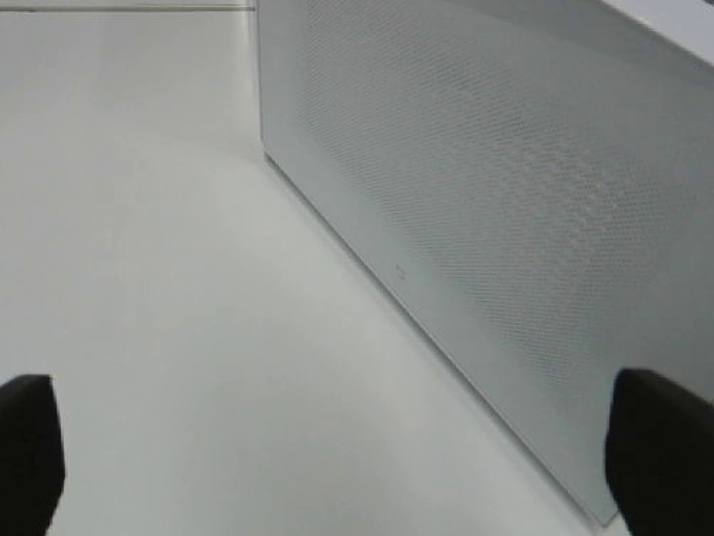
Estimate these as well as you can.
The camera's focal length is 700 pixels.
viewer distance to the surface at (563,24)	255mm.
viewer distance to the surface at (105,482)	365mm.
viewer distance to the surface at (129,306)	437mm.
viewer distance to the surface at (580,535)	363mm.
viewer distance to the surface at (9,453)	102mm.
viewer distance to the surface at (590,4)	243mm.
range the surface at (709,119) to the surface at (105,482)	320mm.
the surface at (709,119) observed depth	225mm.
